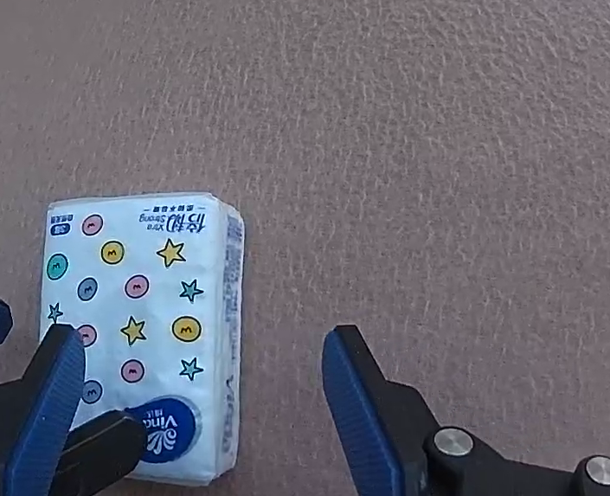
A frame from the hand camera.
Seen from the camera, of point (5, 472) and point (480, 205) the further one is point (480, 205).
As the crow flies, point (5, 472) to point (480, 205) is 129 millimeters.
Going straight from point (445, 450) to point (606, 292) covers 79 millimeters.
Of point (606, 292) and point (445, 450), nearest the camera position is point (445, 450).
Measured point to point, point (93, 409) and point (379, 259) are 86 millimeters apart.
